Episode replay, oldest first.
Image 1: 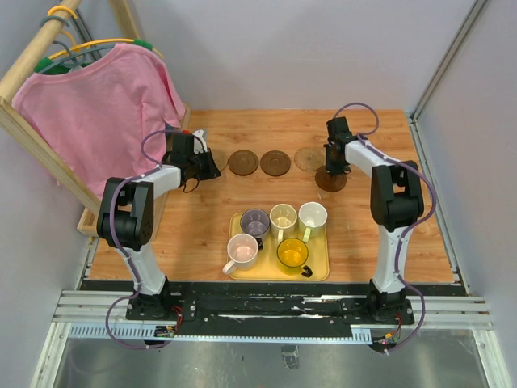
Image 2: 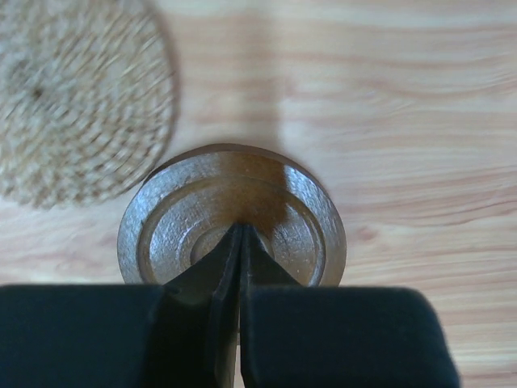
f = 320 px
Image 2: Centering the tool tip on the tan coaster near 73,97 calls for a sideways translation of 2.6 inches to the left.
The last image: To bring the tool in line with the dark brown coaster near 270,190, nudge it right.
